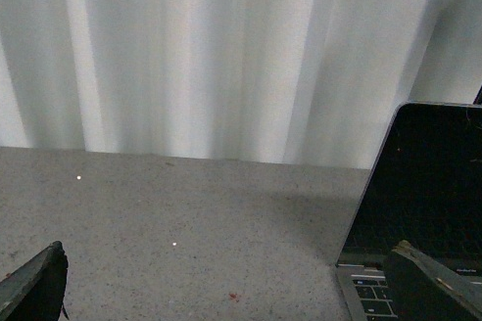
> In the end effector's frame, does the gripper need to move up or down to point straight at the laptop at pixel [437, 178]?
Down
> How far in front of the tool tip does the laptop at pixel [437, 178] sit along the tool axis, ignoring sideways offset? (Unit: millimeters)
Roughly 240 millimeters
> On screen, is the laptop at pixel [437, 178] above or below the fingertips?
Above
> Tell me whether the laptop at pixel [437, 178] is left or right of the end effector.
Right
